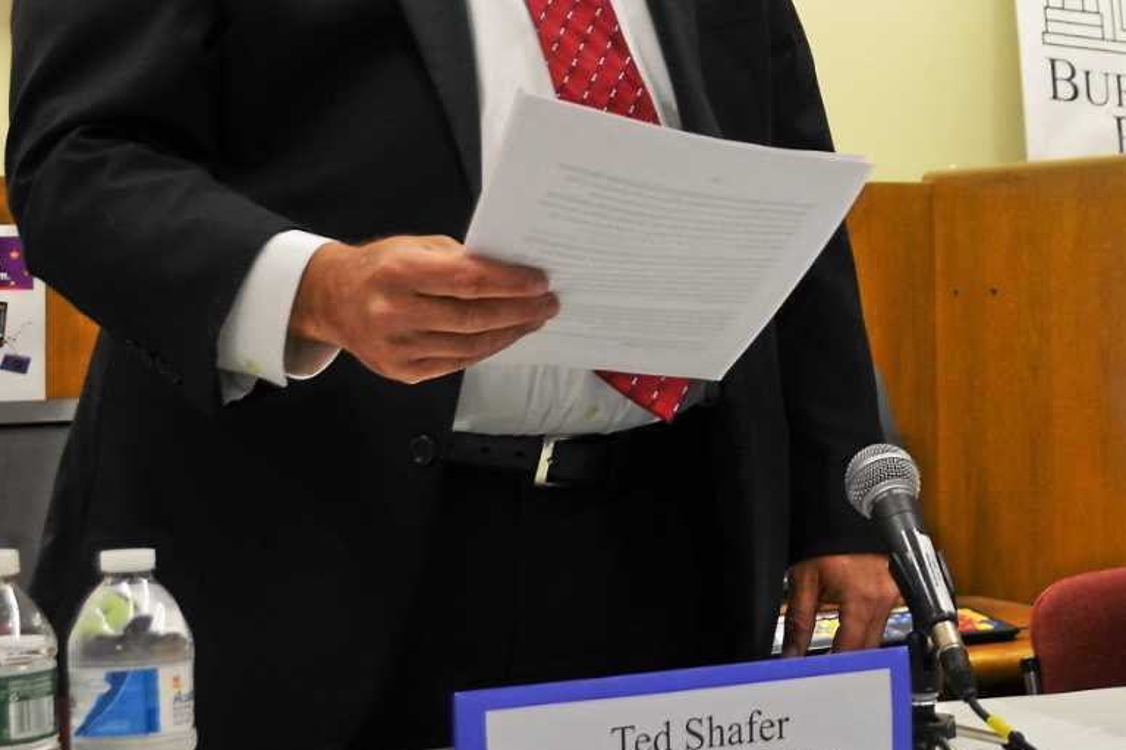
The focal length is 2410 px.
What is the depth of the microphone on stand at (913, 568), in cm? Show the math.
Opposite edges: (870, 445), (947, 699)
Physical size ≈ 16.8 cm
Size in pixels = √((947 - 870)² + (699 - 445)²) = 265 px
Distance from the camera = focal length · physical size / size in pixels = 2410 · 16.8 / 265 = 152.8 cm
